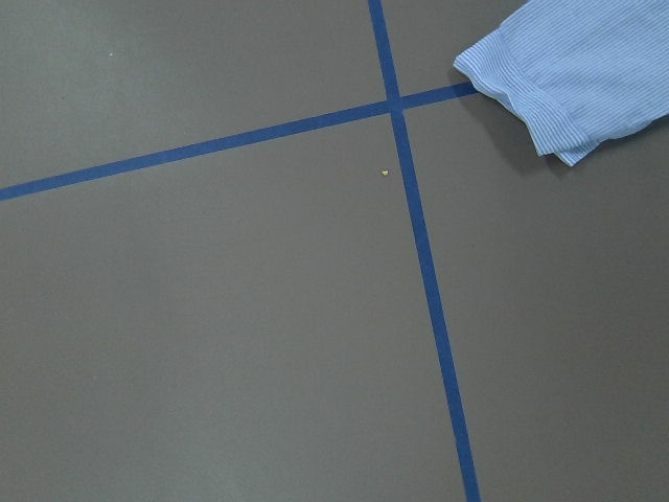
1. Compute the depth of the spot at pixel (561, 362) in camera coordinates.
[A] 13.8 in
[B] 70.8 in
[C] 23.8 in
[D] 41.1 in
A
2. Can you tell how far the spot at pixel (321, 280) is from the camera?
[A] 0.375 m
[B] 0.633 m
A
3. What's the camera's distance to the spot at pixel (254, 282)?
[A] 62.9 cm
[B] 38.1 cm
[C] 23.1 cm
B
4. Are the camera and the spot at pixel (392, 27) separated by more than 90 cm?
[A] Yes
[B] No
B
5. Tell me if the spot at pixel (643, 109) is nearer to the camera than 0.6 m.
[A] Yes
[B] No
A
